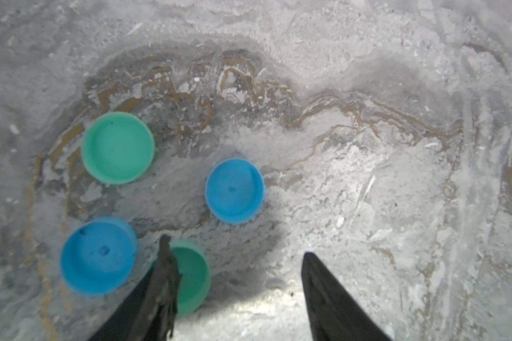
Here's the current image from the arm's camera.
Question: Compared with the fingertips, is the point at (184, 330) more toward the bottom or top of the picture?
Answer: bottom

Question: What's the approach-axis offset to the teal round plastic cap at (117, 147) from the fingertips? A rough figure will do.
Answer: about 2 centimetres

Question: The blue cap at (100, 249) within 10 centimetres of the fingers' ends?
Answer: yep

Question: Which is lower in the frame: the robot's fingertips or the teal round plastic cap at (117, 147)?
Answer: the robot's fingertips

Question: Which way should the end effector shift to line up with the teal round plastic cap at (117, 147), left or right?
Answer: left

